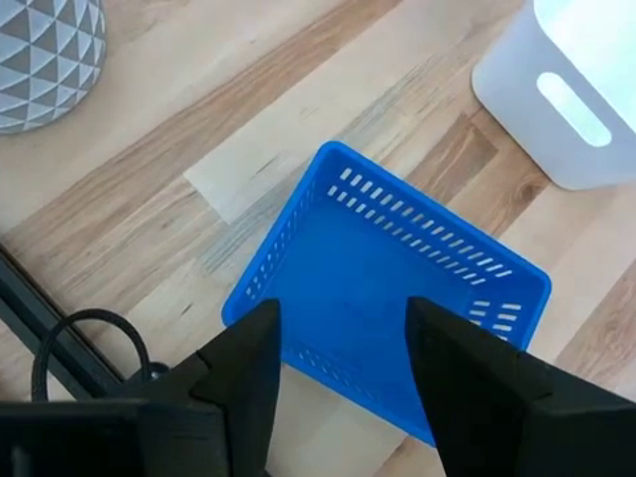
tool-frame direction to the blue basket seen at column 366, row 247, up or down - Down
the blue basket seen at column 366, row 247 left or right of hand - Right
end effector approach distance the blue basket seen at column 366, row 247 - 0.169m
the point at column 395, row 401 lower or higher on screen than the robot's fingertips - Lower
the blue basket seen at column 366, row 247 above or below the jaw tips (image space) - Above
